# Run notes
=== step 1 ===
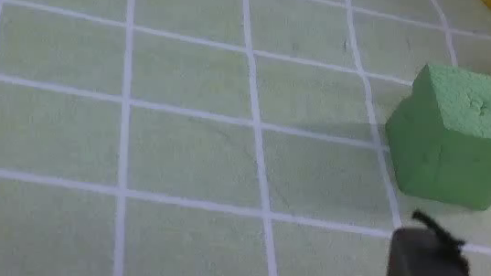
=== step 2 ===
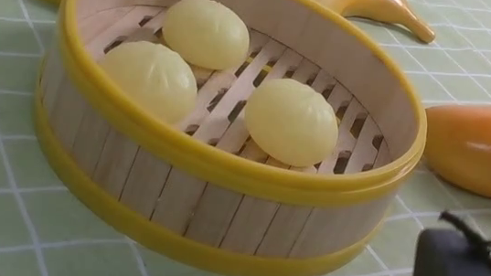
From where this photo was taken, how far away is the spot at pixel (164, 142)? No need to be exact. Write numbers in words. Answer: three hundred seventy-five millimetres
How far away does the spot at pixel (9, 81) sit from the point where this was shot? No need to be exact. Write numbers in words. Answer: four hundred sixty-four millimetres
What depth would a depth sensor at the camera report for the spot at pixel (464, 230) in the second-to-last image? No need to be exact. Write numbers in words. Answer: two hundred eighty-eight millimetres
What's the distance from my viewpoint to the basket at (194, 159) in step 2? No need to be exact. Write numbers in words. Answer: three hundred seventy-four millimetres
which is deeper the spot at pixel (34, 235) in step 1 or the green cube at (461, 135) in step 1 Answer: the green cube at (461, 135) in step 1
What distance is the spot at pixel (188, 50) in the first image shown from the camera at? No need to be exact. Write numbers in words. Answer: three hundred millimetres
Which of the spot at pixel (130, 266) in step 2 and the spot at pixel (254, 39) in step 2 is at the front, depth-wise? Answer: the spot at pixel (130, 266) in step 2
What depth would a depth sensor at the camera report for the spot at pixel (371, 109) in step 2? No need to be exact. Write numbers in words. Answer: five hundred thirty-one millimetres
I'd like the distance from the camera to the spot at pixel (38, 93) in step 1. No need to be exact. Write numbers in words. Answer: two hundred sixty millimetres
